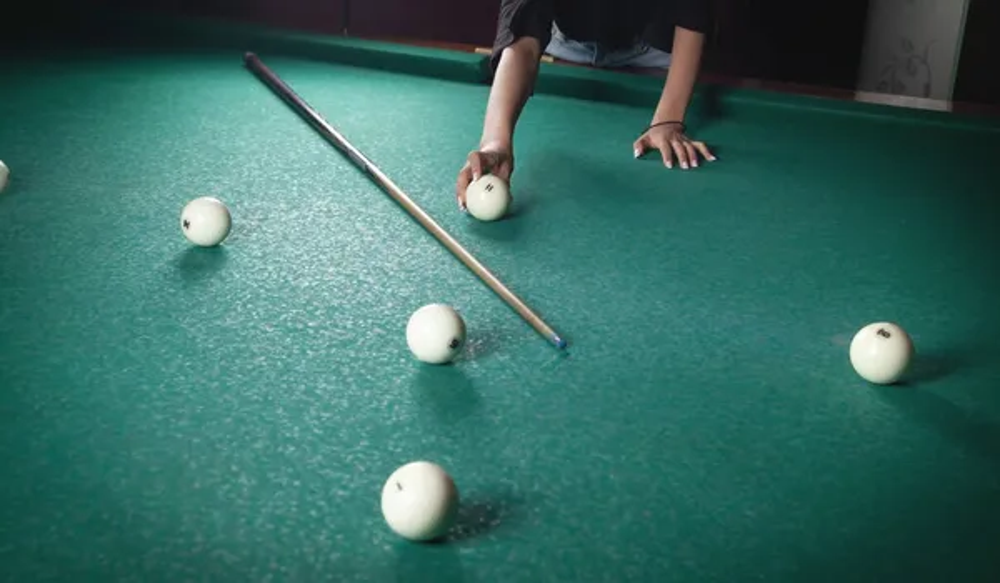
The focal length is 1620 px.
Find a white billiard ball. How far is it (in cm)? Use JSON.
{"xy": [420, 502], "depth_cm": 140.7}
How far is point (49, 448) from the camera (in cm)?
150.3
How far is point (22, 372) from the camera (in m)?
1.629
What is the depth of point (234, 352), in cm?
167.2
